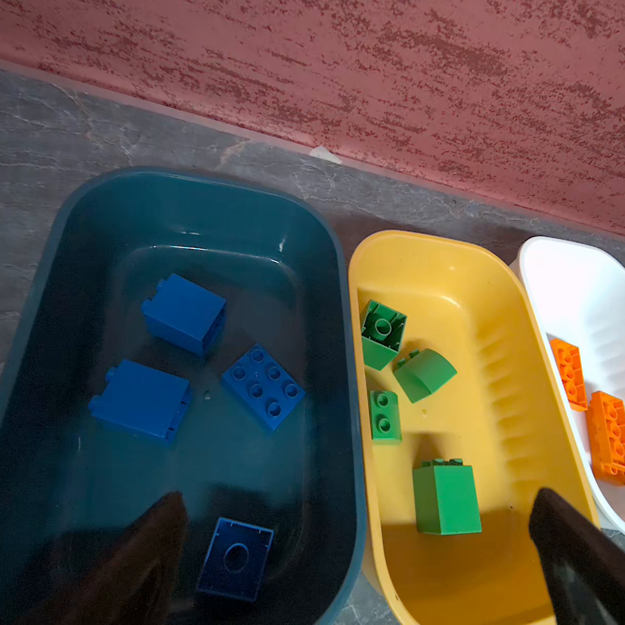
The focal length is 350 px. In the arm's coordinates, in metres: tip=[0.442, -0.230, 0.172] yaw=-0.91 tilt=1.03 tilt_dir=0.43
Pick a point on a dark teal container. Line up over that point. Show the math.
Dark teal container: at (65, 478)
Going straight down, the gripper lands at: (267, 520)
Error right in the image ~ -0.110 m
Error up in the image ~ 0.020 m
Image right, in the arm's axes = (cos(yaw), sin(yaw)) = (cos(-0.91), sin(-0.91)) = (0.614, -0.790)
Image up, in the arm's axes = (-sin(yaw), cos(yaw)) = (0.790, 0.614)
Move = error right * image right + error up * image up = -0.110 * (0.614, -0.790) + 0.020 * (0.790, 0.614) = (-0.052, 0.099) m
Target = tip + move = (0.442, -0.230) + (-0.052, 0.099) = (0.390, -0.131) m
Distance to move = sqrt((-0.052)**2 + 0.099**2) = 0.112 m
Lined up already (within 0.02 m)? 0.112 >= 0.02, so no
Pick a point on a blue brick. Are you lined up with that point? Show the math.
Blue brick: at (255, 378)
Going straight down, the gripper lands at: (267, 520)
Error right in the image ~ -0.019 m
Error up in the image ~ 0.077 m
Image right, in the arm's axes = (cos(yaw), sin(yaw)) = (cos(-0.91), sin(-0.91)) = (0.614, -0.790)
Image up, in the arm's axes = (-sin(yaw), cos(yaw)) = (0.790, 0.614)
Move = error right * image right + error up * image up = -0.019 * (0.614, -0.790) + 0.077 * (0.790, 0.614) = (0.049, 0.062) m
Target = tip + move = (0.442, -0.230) + (0.049, 0.062) = (0.491, -0.168) m
Distance to move = sqrt(0.049**2 + 0.062**2) = 0.079 m
Lined up (within 0.02 m)? 0.079 >= 0.02, so no
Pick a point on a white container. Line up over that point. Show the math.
White container: at (589, 304)
Going straight down, the gripper lands at: (267, 520)
Error right in the image ~ 0.341 m
Error up in the image ~ 0.200 m
Image right, in the arm's axes = (cos(yaw), sin(yaw)) = (cos(-0.91), sin(-0.91)) = (0.614, -0.790)
Image up, in the arm's axes = (-sin(yaw), cos(yaw)) = (0.790, 0.614)
Move = error right * image right + error up * image up = 0.341 * (0.614, -0.790) + 0.200 * (0.790, 0.614) = (0.367, -0.147) m
Target = tip + move = (0.442, -0.230) + (0.367, -0.147) = (0.809, -0.377) m
Distance to move = sqrt(0.367**2 + (-0.147)**2) = 0.395 m
Lined up already (within 0.02 m)? 0.395 >= 0.02, so no
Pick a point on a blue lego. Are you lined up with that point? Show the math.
Blue lego: at (186, 311)
Going straight down, the gripper lands at: (267, 520)
Error right in the image ~ -0.068 m
Error up in the image ~ 0.110 m
Image right, in the arm's axes = (cos(yaw), sin(yaw)) = (cos(-0.91), sin(-0.91)) = (0.614, -0.790)
Image up, in the arm's axes = (-sin(yaw), cos(yaw)) = (0.790, 0.614)
Move = error right * image right + error up * image up = -0.068 * (0.614, -0.790) + 0.110 * (0.790, 0.614) = (0.045, 0.121) m
Target = tip + move = (0.442, -0.230) + (0.045, 0.121) = (0.487, -0.109) m
Distance to move = sqrt(0.045**2 + 0.121**2) = 0.129 m
Lined up (within 0.02 m)? 0.129 >= 0.02, so no
